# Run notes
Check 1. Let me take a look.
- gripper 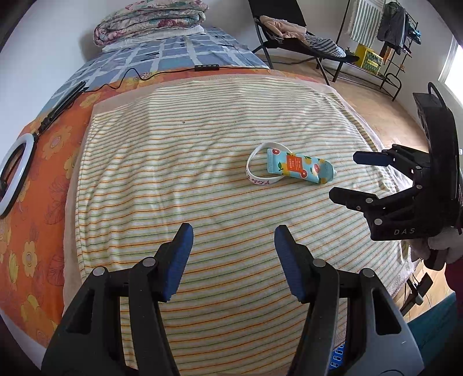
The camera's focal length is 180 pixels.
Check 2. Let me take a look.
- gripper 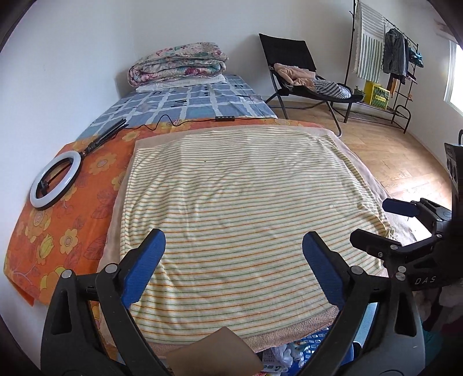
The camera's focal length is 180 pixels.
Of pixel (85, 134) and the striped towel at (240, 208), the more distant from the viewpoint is pixel (85, 134).
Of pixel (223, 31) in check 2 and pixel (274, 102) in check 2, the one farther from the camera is pixel (274, 102) in check 2.
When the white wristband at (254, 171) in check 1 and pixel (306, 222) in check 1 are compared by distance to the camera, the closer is pixel (306, 222) in check 1.
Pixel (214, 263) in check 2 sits 23.6 centimetres from the camera.
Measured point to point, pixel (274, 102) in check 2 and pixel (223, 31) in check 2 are 92.5 centimetres apart.
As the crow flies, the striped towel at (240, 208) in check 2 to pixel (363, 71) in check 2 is 203.8 centimetres.
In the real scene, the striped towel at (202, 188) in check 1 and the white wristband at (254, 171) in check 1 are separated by 7.0 centimetres, point to point.
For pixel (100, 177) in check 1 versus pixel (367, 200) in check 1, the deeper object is pixel (100, 177) in check 1.
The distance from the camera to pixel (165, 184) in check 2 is 34.5 centimetres.
